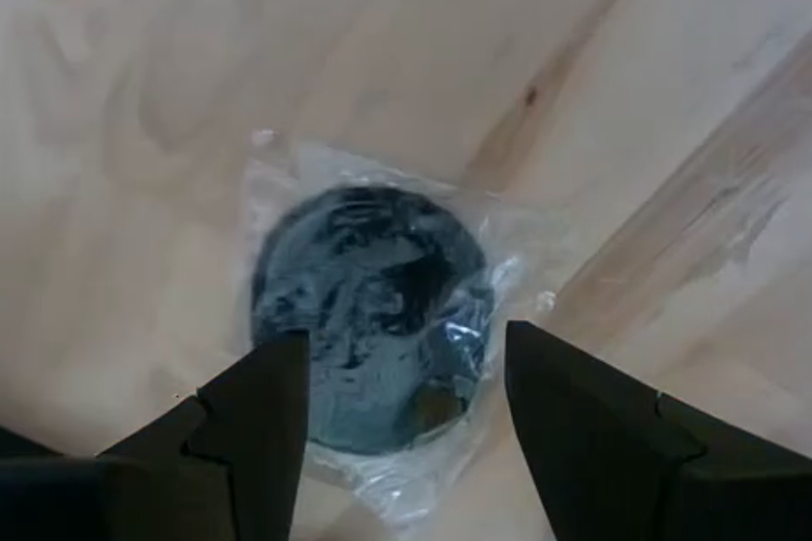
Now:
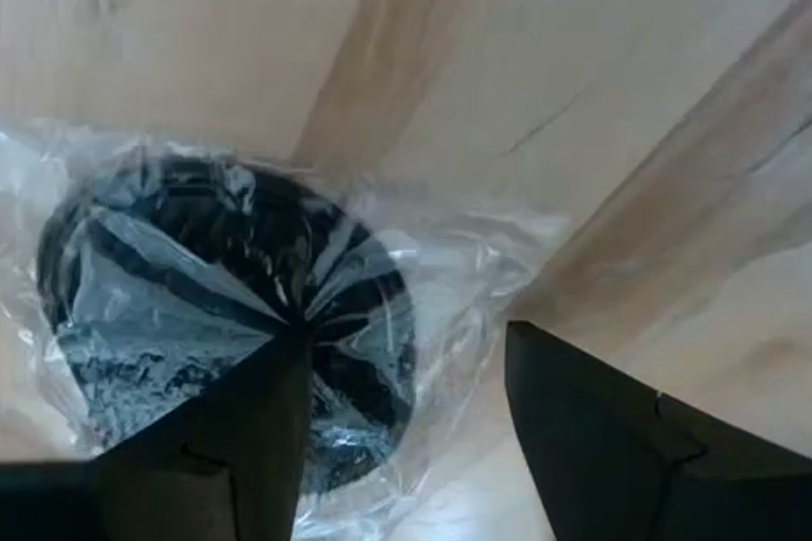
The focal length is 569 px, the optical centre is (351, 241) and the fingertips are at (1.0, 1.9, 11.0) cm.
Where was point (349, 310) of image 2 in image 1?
[455, 295]
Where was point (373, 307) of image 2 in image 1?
[468, 295]
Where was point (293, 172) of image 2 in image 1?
[451, 192]
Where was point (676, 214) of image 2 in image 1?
[645, 252]
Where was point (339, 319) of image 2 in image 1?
[448, 301]
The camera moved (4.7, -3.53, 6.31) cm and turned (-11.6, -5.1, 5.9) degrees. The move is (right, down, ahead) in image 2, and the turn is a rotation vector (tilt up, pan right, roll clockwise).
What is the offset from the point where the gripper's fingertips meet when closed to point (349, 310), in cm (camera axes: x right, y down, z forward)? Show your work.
In image 1: (455, 295)
Lens distortion: small
Corrected for the turn = (455, 295) rotated by (11.6, 5.1, -5.9) degrees = (508, 165)
Shift in x = 508 − 349 = 159 px
Pixels from centre = 508 − 351 = 157 px
Depth = (focal length × move right − pixels from centre × move ahead) / shift = (569 × 4.7 − 157 × 6.31) / 159 = (2674.3 − 990.67) / 159 = 1683.63 / 159 = 10.6 cm
Right of the camera = (x − centre x) × depth / focal length = (349 − 351) × 10.6 / 569 = 0.0 cm
Down from the camera = (y − centre y) × depth / focal length = (310 − 241) × 10.6 / 569 = 1.3 cm
Offset = (right, down, depth) − fingertips = (0.0, 1.3, 10.6) − (1.0, 1.9, 11.0) = (-1.0, -0.6, -0.4) cm
Would the fingertips close on that exact spot? yes
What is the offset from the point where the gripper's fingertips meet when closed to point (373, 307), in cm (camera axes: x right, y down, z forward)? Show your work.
In image 1: (468, 295)
Lens distortion: small
Corrected for the turn = (468, 295) rotated by (11.6, 5.1, -5.9) degrees = (522, 164)
Shift in x = 522 − 373 = 149 px
Pixels from centre = 522 − 351 = 171 px
Depth = (focal length × move right − pixels from centre × move ahead) / shift = (569 × 4.7 − 171 × 6.31) / 149 = (2674.3 − 1079.01) / 149 = 1595.29 / 149 = 10.7 cm
Right of the camera = (x − centre x) × depth / focal length = (373 − 351) × 10.7 / 569 = 0.4 cm
Down from the camera = (y − centre y) × depth / focal length = (307 − 241) × 10.7 / 569 = 1.2 cm
Offset = (right, down, depth) − fingertips = (0.4, 1.2, 10.7) − (1.0, 1.9, 11.0) = (-0.6, -0.7, -0.3) cm
Would the fingertips close on that exact spot? yes
